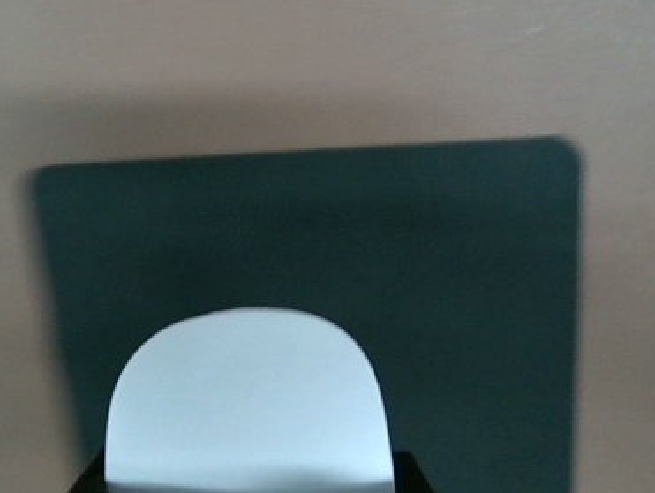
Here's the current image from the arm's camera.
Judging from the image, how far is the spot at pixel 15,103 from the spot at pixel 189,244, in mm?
Estimated: 82 millimetres.
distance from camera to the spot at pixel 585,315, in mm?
253 millimetres from the camera.
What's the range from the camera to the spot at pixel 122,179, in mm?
Roughly 249 millimetres from the viewpoint.
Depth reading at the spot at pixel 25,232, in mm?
About 259 millimetres from the camera.
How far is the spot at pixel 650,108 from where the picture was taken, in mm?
Its depth is about 229 millimetres.
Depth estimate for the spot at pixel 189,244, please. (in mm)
The depth is 255 millimetres.
